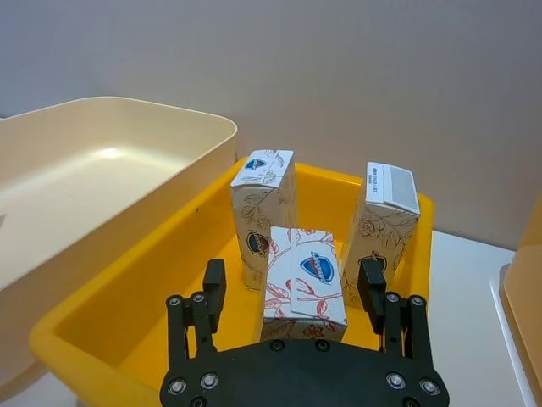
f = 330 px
The estimated width of the blue-red logo at column 318, row 266 is 1.5cm.
Out of the large yellow bin and the blue-red logo at column 318, row 266, the one further from the camera is the large yellow bin.
distance from the large yellow bin at column 102, row 341 to the blue-red logo at column 318, row 266 is roughly 13.7cm
